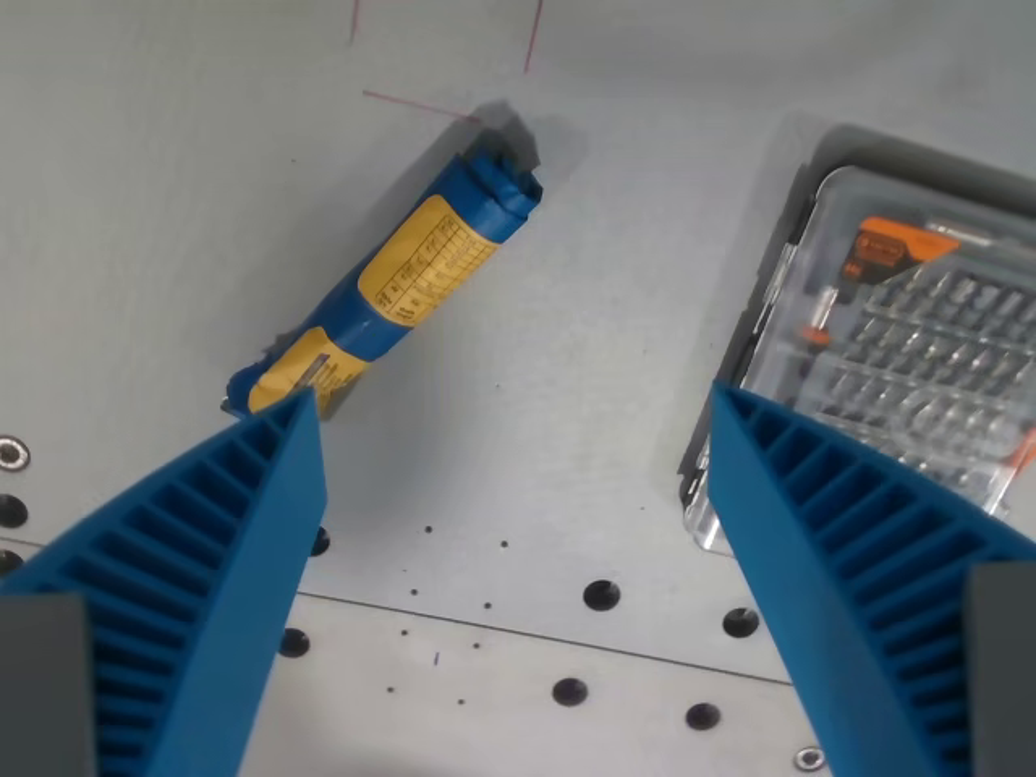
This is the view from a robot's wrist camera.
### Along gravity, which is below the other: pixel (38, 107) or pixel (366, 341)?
The one that's lower is pixel (38, 107).

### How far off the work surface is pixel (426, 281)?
Measured up from the work surface, pixel (426, 281) is at 1.5 inches.

